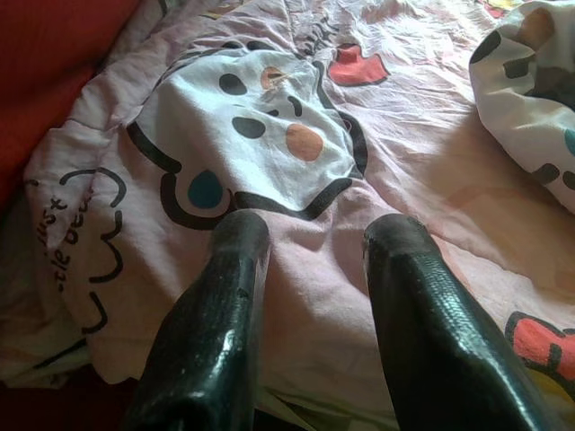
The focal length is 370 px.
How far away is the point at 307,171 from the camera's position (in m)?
0.22

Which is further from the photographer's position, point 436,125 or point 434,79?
point 434,79

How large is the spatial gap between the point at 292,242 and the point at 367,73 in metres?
0.20

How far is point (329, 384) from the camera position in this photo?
209mm

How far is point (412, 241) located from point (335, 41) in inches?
12.07

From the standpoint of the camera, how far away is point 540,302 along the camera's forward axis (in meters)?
0.18

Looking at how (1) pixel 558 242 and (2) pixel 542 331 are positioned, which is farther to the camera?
(1) pixel 558 242

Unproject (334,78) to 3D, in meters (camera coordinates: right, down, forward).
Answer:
(0.041, -0.117, 0.305)

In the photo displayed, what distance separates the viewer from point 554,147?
0.644ft

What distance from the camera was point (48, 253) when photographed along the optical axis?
9.49 inches

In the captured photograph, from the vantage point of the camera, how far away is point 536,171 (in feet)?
0.69

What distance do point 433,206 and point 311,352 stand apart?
0.12m

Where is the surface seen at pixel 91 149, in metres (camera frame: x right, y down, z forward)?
(-0.145, -0.050, 0.266)

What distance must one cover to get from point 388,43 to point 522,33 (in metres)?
0.15

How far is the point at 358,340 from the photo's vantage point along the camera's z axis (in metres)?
0.18

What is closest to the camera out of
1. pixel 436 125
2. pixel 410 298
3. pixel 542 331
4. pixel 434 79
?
pixel 410 298

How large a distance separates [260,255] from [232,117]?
0.16 m

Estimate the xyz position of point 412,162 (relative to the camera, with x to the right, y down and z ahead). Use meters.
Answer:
(0.087, -0.037, 0.247)

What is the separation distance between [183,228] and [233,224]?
0.13 meters

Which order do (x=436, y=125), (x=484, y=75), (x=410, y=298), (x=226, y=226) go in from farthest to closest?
1. (x=436, y=125)
2. (x=484, y=75)
3. (x=226, y=226)
4. (x=410, y=298)

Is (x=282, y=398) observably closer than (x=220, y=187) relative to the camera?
No

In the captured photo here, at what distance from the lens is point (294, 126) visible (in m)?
0.24

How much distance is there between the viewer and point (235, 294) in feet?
0.21
